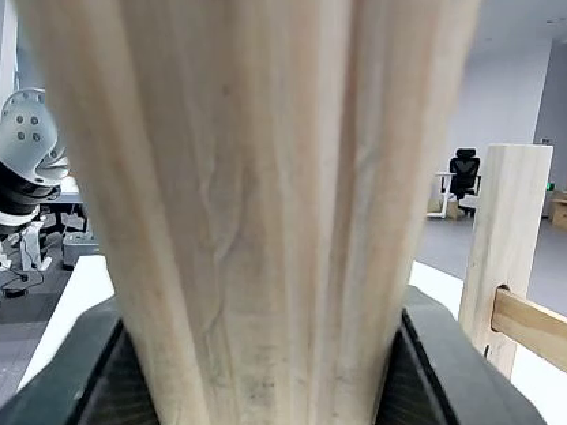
Q: How far back from the lens is the spot at (x=503, y=305)?
A: 27.7 cm
Q: How far back from the lens is the spot at (x=11, y=222)?
A: 38.3 cm
Q: How far back from the lens is the spot at (x=108, y=369)?
A: 5.7 cm
Q: How far back from the lens is the spot at (x=138, y=387)?
A: 6.5 cm
Q: How far back from the lens is the spot at (x=506, y=264)?
A: 28.5 cm
Q: How far back from the lens is the spot at (x=119, y=337)?
A: 6.3 cm
